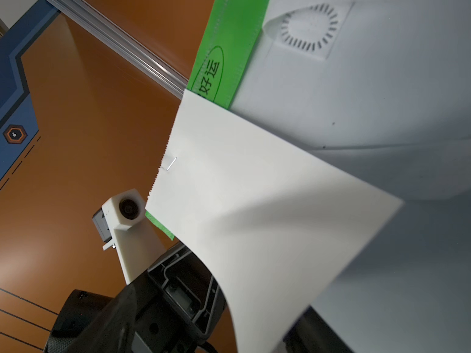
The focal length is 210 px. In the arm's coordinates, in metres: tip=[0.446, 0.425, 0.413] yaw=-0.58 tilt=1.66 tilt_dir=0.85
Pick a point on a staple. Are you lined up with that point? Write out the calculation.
Staple: pixel (171, 164)
Going straight down, the gripper lands at: (230, 308)
Gap right in the picture ≈ 0.022 m (measured parallel to the ground, though from here the point appears left of the landing spot)
Gap up in the picture ≈ 0.062 m
Picture right, in the arm's axes = (cos(yaw), sin(yaw)) = (cos(-0.58), sin(-0.58)) = (0.836, -0.548)
Picture up, in the arm's axes = (-sin(yaw), cos(yaw)) = (0.548, 0.836)
Move = gap right · picture right + gap up · picture up = 0.022 · (0.836, -0.548) + 0.062 · (0.548, 0.836) = (0.052, 0.040) m
Target = tip + move = (0.446, 0.425) + (0.052, 0.040) = (0.498, 0.465) m
Length of the move = √(0.052² + 0.040²) = 0.066 m
Lined up (within 0.02 m)? 0.066 ≥ 0.02, so no
